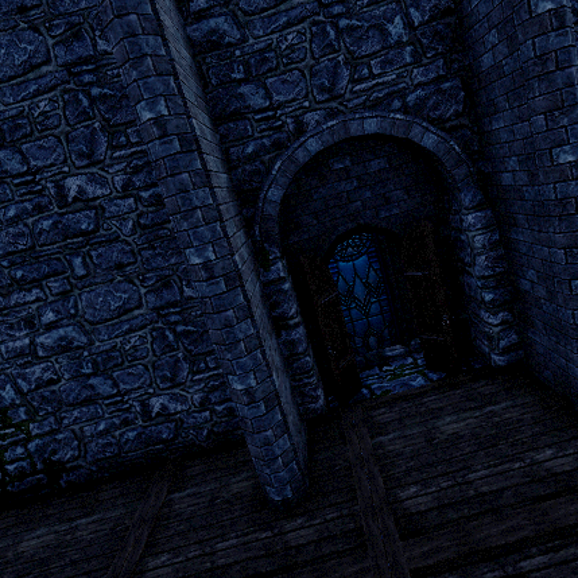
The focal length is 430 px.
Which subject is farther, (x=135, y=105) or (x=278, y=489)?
(x=278, y=489)

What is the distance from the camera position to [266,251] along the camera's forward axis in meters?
6.31

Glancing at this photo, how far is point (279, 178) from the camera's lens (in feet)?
20.0

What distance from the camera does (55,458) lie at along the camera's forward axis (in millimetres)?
7295

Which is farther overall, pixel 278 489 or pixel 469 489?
pixel 278 489

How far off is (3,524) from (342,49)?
28.0 ft

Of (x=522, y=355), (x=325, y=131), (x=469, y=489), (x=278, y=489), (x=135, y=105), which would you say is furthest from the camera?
(x=522, y=355)

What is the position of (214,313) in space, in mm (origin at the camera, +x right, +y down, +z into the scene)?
(-780, 252, 4752)

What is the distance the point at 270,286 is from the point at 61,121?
11.9 feet

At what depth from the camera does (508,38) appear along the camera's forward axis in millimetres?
4554

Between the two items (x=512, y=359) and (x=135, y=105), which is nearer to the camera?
(x=135, y=105)

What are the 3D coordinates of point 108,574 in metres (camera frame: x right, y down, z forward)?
(-2.03, 3.25, 5.21)

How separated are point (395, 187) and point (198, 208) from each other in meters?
3.60

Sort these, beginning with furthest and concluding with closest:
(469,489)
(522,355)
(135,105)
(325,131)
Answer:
(522,355), (325,131), (469,489), (135,105)

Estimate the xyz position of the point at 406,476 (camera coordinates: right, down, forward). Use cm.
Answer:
(144, 226, 521)

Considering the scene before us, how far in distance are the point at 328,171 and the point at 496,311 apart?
11.1 feet

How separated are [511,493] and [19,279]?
23.0 feet

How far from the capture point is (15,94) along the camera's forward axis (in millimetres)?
6034

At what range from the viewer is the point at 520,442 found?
16.8 feet

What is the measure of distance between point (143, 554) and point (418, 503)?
10.9 feet

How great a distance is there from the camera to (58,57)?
232 inches

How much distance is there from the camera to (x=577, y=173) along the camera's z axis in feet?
14.2

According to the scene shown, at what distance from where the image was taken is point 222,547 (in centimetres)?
508
